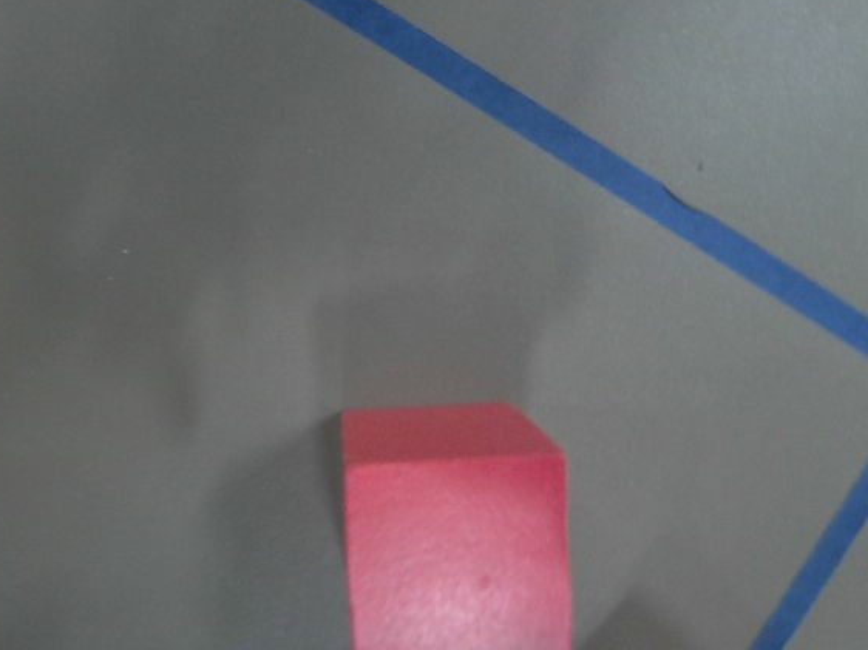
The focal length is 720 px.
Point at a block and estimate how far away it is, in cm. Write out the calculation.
Pixel: (457, 534)
Edges: (346, 529), (565, 525)
Size in the image = √((565 − 346)² + (529 − 525)²) = 219 px
Real size ≈ 4.9 cm
Depth = focal length × real size / size in the image = 720 × 4.9 / 219 = 16.1 cm
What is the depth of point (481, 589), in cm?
16.0
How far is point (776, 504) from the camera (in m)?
0.216
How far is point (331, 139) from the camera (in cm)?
20.2
